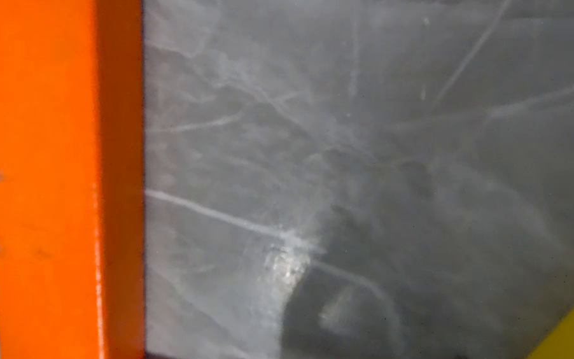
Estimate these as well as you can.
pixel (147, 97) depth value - 0.101 m.
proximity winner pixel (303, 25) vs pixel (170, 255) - Pixel (303, 25).
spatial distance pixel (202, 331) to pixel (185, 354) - 0.009 m.
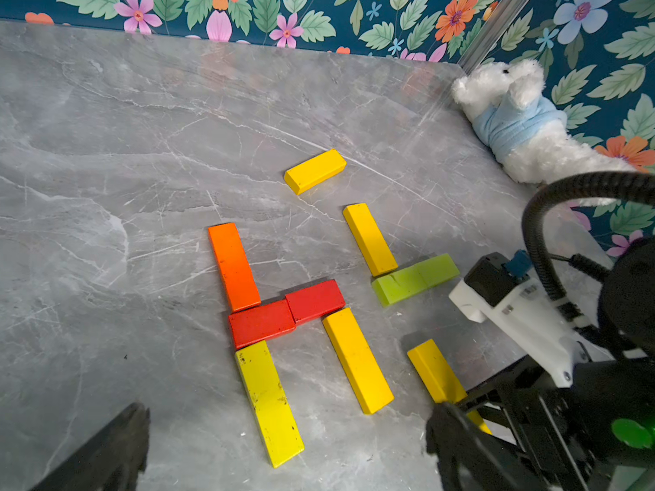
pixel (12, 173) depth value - 0.255 m.
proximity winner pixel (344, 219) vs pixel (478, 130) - Pixel (344, 219).
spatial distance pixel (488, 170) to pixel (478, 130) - 0.076 m.
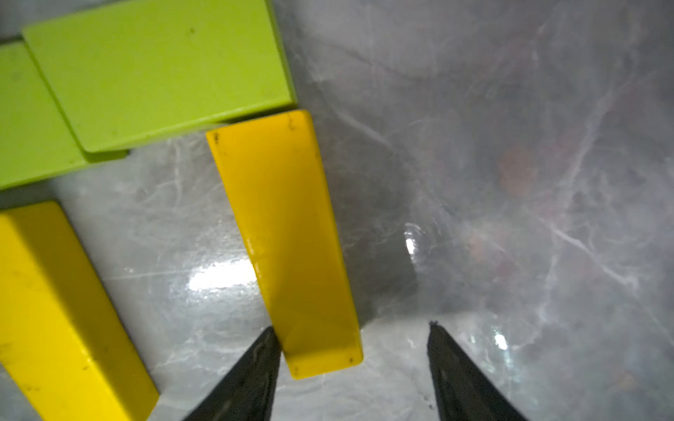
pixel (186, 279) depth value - 0.094 m.
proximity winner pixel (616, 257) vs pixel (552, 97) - Pixel (552, 97).
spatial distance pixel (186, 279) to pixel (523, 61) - 0.146 m.
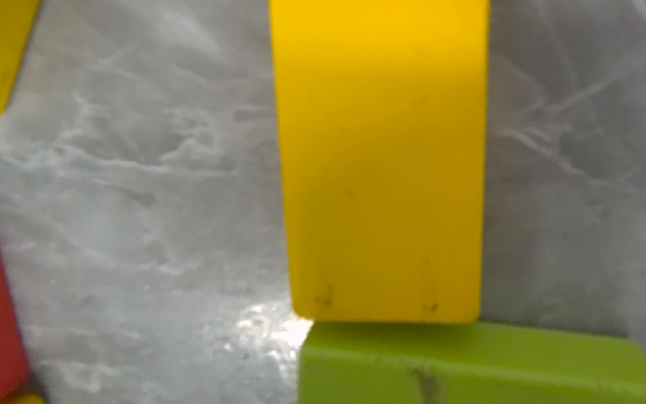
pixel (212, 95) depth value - 0.087 m.
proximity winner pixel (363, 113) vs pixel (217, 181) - Pixel (363, 113).
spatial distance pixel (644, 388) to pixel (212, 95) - 0.083 m.
